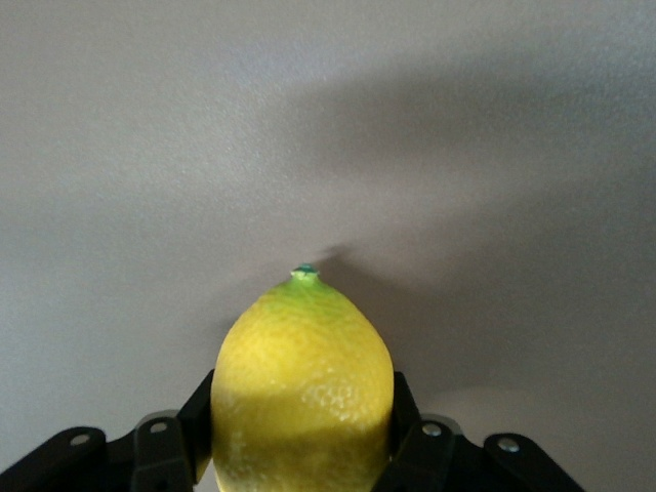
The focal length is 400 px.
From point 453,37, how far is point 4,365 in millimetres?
247

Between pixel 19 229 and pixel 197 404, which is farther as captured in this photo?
pixel 19 229

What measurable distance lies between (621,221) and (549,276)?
0.030 m

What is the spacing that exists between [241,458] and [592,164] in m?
0.147

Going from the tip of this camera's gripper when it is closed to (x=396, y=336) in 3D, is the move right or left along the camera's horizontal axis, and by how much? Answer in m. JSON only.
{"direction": "right", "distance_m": 0.037}

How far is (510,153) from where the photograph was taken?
13.7 centimetres

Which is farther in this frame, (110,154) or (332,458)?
(110,154)

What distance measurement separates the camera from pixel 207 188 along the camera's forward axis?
155 millimetres

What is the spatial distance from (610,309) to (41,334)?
0.807 ft

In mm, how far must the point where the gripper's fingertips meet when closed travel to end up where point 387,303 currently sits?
53

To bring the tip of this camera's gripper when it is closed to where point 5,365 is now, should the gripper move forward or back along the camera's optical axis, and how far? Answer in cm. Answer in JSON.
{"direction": "forward", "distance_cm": 3.1}

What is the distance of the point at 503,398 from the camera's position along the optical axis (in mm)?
164

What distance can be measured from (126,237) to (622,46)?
0.192 metres

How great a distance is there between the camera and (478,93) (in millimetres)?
133

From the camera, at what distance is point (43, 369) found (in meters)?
0.192

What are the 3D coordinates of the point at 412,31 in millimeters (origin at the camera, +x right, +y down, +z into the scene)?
(27, -73, 131)

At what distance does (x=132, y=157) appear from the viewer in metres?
0.156

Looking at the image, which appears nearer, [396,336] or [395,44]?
[395,44]

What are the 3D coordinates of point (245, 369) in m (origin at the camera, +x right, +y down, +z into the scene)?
(-0.025, 0.035, 0.118)

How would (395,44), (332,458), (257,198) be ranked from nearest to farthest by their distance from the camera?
(332,458) → (395,44) → (257,198)

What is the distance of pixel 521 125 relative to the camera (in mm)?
134

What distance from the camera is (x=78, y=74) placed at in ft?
0.489

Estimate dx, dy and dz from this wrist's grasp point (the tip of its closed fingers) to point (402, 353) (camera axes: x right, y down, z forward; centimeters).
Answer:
(4.0, -2.0, 0.0)

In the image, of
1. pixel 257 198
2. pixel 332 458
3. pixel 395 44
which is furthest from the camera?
pixel 257 198

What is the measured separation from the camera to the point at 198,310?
0.171 meters

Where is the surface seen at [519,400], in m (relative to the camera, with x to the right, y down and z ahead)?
(0.078, 0.062, 0.164)

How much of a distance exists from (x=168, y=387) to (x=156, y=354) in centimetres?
1.8
